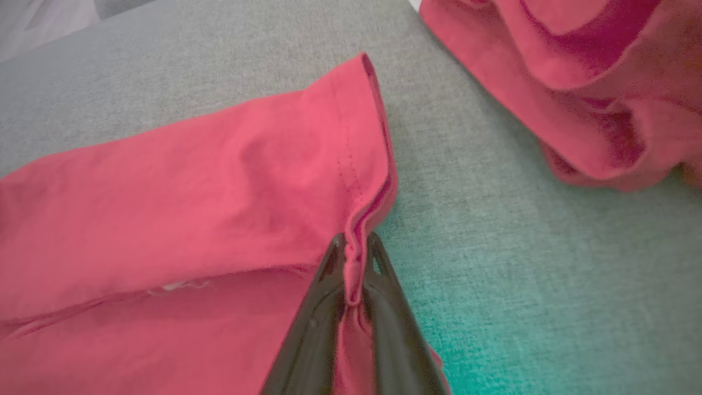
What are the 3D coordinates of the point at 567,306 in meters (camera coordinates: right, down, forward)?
(0.076, 0.031, 0.092)

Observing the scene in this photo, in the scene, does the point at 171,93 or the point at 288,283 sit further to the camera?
the point at 171,93

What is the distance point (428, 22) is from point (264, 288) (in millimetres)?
149

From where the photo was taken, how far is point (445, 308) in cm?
9.7

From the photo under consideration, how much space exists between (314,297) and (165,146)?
0.345 ft

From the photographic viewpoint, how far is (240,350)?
0.096 m

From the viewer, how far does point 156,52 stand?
0.175 meters

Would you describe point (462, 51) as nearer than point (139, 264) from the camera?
No

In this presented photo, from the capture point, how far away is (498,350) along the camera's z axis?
91 millimetres

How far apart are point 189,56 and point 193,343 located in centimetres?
16.8

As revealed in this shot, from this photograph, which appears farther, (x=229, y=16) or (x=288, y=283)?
(x=229, y=16)

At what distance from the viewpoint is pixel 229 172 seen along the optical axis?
110mm

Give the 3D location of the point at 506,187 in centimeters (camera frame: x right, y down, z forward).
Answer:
(6.3, -1.3, 10.8)

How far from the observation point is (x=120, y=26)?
0.683ft

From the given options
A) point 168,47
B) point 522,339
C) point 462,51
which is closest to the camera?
point 522,339

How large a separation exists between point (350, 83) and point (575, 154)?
0.271ft

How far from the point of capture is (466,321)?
0.095 m

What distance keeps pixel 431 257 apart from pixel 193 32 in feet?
0.690

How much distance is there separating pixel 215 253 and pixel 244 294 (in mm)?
19

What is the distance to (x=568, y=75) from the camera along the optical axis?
77 mm

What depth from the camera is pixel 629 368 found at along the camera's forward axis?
85 mm

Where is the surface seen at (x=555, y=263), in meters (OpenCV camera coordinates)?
(0.075, 0.016, 0.097)

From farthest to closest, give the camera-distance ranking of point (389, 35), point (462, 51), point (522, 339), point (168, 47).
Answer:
point (168, 47) → point (389, 35) → point (462, 51) → point (522, 339)
